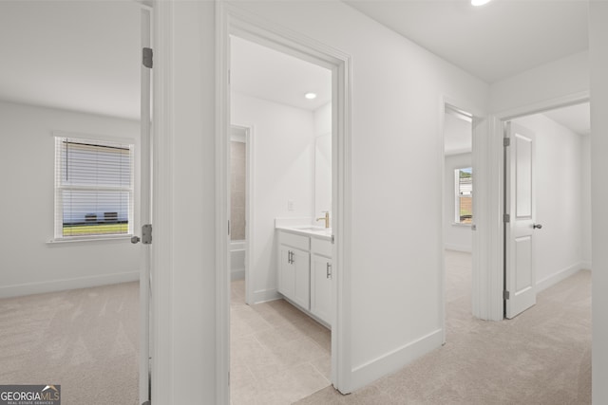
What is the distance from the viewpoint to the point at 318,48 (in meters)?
1.70

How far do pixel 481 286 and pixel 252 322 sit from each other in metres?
2.41

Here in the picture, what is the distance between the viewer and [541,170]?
396 cm

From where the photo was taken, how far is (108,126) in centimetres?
173

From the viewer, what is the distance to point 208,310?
52.8 inches

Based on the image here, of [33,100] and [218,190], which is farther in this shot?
[33,100]

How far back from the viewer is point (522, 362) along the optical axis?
2.11 meters

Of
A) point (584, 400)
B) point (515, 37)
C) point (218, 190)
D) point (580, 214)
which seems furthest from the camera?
point (580, 214)

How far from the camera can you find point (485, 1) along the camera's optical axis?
177 cm

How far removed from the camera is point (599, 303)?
1.24 meters

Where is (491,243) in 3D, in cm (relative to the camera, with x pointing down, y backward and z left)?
(42, -287, -194)

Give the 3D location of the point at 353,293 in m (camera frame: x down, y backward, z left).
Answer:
(0.60, -1.83, -0.33)

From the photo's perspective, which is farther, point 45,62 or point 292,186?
point 292,186

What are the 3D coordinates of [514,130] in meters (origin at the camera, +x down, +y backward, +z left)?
(-0.77, -2.98, -2.26)

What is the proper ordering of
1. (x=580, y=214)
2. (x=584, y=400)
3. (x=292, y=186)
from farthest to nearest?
(x=580, y=214) → (x=292, y=186) → (x=584, y=400)

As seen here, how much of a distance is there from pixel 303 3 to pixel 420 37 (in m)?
1.06

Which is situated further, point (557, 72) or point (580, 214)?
point (580, 214)

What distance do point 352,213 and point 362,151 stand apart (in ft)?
1.43

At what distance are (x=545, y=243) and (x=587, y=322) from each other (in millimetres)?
1450

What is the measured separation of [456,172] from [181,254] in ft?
24.0

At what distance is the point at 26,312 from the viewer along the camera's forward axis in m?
1.84

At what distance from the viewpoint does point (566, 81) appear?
2482 millimetres

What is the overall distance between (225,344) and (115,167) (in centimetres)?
128
